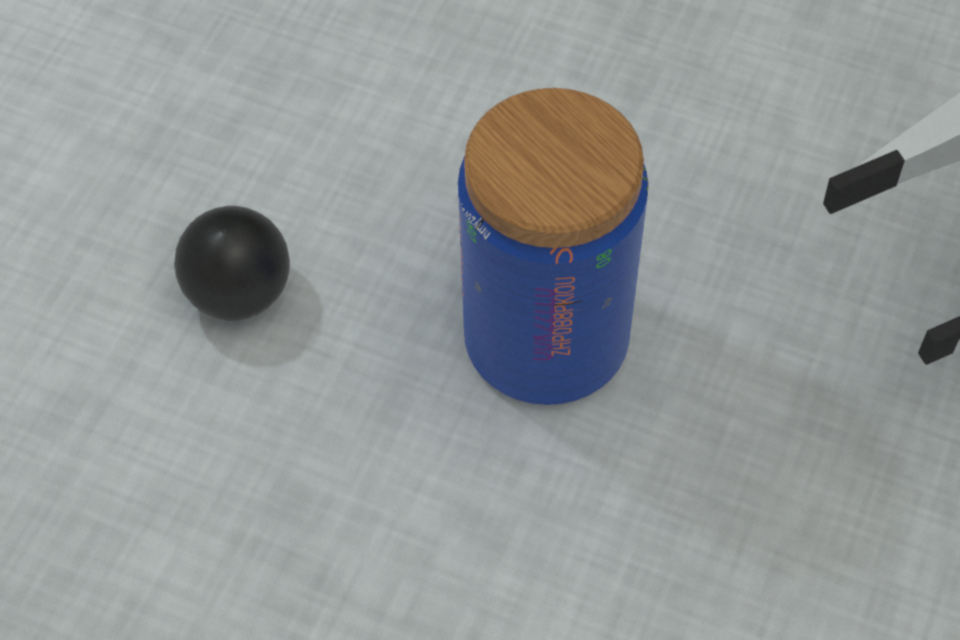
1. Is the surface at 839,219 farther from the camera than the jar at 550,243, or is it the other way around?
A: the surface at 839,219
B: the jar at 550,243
A: the surface at 839,219
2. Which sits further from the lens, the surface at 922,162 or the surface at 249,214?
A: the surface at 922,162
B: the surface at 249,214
B: the surface at 249,214
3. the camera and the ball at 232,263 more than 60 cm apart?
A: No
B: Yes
B: Yes
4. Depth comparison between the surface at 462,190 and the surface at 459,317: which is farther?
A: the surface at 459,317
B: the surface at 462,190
A: the surface at 459,317
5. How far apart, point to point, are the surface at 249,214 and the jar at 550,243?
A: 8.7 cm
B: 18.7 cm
B: 18.7 cm
